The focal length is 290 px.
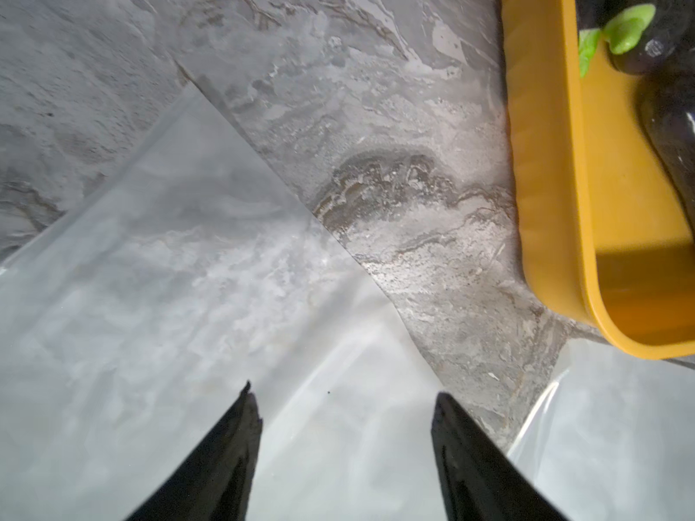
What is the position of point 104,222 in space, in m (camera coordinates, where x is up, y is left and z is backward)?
(0.022, 0.151, -0.180)

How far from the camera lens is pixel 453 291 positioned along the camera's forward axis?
0.740 ft

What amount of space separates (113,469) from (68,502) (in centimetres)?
2.9

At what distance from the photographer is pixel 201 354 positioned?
0.637ft

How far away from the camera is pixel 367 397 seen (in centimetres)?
21.5

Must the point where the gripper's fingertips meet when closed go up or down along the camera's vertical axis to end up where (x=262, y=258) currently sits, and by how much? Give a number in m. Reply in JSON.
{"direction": "up", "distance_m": 0.048}

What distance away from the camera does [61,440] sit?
18.3 centimetres

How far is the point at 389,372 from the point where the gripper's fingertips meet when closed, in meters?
0.127

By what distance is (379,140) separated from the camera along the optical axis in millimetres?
210

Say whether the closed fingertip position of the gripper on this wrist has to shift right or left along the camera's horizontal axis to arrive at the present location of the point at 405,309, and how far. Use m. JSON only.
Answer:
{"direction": "right", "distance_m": 0.043}

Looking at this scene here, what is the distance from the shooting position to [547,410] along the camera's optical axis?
245 millimetres

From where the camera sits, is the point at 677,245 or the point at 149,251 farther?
the point at 677,245

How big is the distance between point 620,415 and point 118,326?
1.298ft

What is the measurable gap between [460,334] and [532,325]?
0.209 ft

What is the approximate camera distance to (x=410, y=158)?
215 millimetres

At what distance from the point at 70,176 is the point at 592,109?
387 mm

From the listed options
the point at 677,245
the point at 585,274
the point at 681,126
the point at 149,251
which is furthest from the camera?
the point at 677,245

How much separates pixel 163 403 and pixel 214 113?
18.0cm

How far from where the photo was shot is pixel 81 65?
17.4 centimetres

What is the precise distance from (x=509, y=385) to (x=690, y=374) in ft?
0.609

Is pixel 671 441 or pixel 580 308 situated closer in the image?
pixel 580 308

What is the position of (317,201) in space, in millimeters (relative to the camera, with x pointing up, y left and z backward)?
(39, 21, -204)

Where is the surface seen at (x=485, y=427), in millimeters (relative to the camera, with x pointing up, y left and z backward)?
(-122, -108, -235)

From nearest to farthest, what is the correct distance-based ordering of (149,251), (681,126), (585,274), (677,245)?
1. (585,274)
2. (149,251)
3. (681,126)
4. (677,245)

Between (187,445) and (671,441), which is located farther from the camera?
(671,441)

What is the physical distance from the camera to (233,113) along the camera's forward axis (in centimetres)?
19.1

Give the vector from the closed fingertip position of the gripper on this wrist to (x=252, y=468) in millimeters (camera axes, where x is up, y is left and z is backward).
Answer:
(-18, 32, -2)
